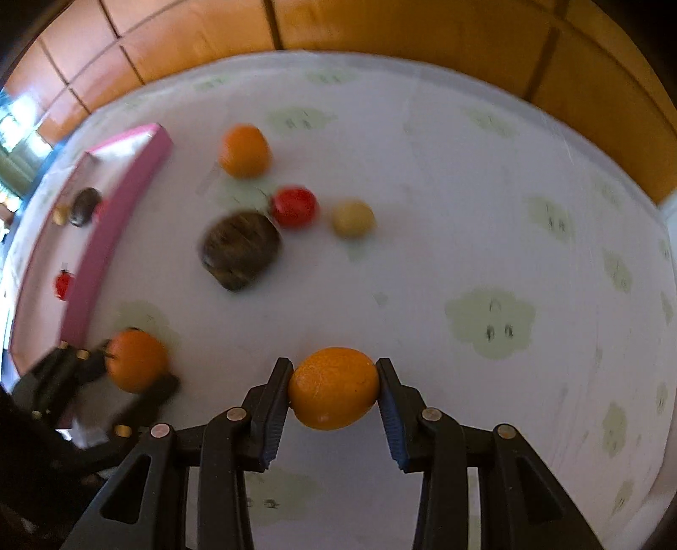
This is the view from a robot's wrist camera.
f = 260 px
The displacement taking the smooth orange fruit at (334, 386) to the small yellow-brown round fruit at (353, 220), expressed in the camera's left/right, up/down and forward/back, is 1.1 cm to the right, 7.7 cm up and 4.6 cm forward.
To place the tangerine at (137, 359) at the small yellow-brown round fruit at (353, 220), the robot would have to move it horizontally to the right in the image.
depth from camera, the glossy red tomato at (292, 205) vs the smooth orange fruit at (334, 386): farther
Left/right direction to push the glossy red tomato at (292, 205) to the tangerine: left.
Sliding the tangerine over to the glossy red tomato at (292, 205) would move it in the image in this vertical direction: up.
